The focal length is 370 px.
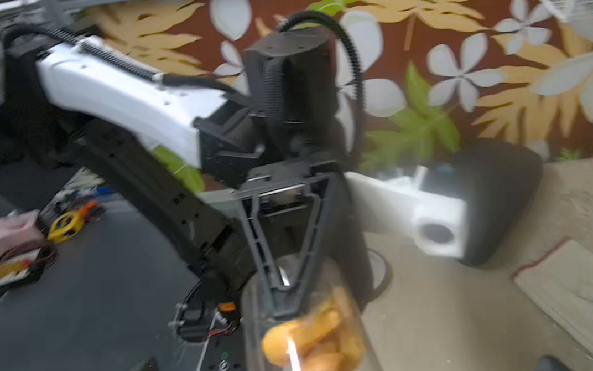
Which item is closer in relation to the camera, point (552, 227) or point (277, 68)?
point (277, 68)

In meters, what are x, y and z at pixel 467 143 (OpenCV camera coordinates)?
(0.328, -0.075, 0.671)

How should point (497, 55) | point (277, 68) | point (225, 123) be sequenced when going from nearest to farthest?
point (277, 68)
point (225, 123)
point (497, 55)

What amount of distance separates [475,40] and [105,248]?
2.611 ft

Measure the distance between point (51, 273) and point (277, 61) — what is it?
2.358ft

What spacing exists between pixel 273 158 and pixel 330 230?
142 millimetres

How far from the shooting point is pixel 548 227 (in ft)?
1.859

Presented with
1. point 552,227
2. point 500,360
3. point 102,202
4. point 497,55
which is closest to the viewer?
point 500,360

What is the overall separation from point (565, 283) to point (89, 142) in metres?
0.629

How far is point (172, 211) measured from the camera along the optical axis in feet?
1.587

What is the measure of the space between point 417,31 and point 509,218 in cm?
32.9

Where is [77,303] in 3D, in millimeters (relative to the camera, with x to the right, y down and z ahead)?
(-370, 186, 707)

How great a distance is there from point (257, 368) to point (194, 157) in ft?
0.694

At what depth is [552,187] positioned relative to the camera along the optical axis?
2.061ft

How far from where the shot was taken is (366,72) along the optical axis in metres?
0.671

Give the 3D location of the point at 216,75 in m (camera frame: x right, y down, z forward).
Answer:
(-0.144, -0.192, 0.709)

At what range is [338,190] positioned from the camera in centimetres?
22.0

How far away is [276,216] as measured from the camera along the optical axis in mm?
232

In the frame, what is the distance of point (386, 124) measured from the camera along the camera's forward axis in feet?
2.388

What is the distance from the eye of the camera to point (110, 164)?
17.97 inches

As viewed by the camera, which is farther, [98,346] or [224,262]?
[98,346]

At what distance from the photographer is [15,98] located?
16.65 inches

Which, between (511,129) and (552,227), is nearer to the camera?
(552,227)
